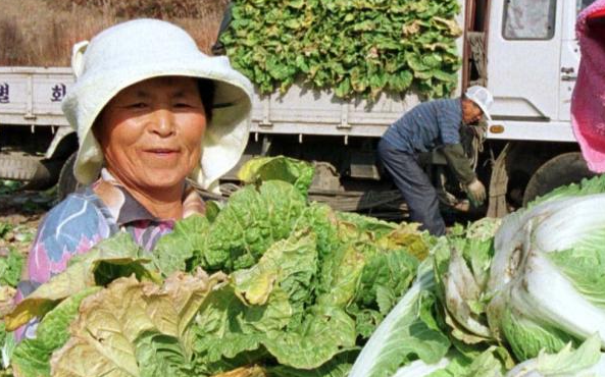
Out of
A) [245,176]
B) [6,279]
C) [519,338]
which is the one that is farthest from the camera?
[6,279]

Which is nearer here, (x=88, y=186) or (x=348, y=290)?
(x=348, y=290)

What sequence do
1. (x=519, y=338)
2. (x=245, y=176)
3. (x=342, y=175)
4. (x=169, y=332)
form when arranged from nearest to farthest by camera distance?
1. (x=519, y=338)
2. (x=169, y=332)
3. (x=245, y=176)
4. (x=342, y=175)

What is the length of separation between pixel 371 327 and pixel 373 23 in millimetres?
9327

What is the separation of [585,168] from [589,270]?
8.50m

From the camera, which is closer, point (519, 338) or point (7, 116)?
point (519, 338)

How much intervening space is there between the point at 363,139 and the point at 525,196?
2438 mm

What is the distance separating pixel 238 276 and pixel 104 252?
1.08 feet

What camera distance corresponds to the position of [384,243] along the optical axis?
2.35m

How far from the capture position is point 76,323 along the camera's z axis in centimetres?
184

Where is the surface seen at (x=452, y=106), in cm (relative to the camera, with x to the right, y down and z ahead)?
(163, -90, 972)

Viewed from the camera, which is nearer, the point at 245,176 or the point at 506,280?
the point at 506,280

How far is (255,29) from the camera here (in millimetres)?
11996

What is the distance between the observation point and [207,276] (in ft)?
6.33

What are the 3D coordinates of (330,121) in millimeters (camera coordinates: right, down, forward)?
(361, -844, 11496)

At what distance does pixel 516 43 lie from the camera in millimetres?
9993

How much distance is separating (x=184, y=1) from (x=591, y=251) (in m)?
32.8

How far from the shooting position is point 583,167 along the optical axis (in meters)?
9.58

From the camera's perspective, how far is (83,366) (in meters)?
1.83

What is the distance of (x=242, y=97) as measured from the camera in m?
2.94

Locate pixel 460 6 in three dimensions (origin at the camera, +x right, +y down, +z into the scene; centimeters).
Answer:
(189, -218, 1069)

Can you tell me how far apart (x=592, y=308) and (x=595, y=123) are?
0.85 m

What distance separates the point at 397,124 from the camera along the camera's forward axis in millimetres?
9982
